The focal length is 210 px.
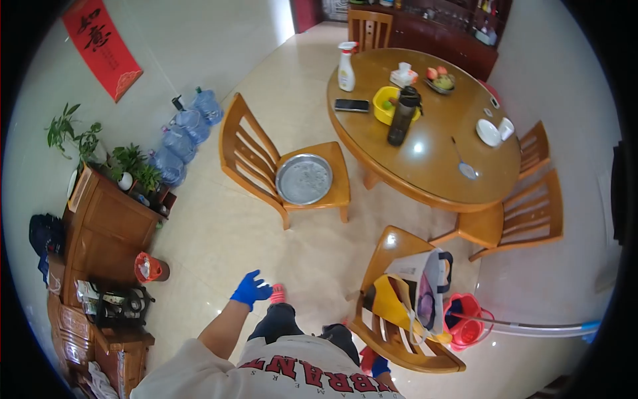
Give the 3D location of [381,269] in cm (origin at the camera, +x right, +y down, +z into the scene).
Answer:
(32.5, 36.3, 91.8)

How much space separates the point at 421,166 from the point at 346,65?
0.583 meters

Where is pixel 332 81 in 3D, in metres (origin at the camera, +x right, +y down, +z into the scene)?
(0.097, -0.615, 0.989)

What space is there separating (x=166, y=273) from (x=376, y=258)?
174.7cm

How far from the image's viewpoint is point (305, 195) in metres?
1.056

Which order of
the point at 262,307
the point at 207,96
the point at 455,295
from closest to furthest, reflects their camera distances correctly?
the point at 455,295 < the point at 262,307 < the point at 207,96

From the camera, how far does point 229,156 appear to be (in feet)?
2.386

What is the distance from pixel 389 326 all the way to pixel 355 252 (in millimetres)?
711

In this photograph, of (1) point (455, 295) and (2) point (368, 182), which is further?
(2) point (368, 182)

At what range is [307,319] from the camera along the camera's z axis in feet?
3.926

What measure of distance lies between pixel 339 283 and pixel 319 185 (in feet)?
2.217

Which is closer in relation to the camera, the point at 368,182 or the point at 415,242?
the point at 415,242

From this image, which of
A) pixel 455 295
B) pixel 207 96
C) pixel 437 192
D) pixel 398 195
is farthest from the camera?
pixel 207 96

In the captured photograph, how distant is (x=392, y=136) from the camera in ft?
2.493

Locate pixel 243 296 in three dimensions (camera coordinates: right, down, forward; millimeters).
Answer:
(-191, 273, 477)

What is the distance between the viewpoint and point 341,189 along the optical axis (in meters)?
1.083

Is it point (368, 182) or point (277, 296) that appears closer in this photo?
point (277, 296)

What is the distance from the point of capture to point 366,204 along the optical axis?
1.491 m

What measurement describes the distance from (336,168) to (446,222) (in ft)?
3.894

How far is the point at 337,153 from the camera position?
117.2cm

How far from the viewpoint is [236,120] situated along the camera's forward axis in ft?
2.721

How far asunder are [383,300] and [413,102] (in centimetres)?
68.7

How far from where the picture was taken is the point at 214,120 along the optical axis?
76.34 inches
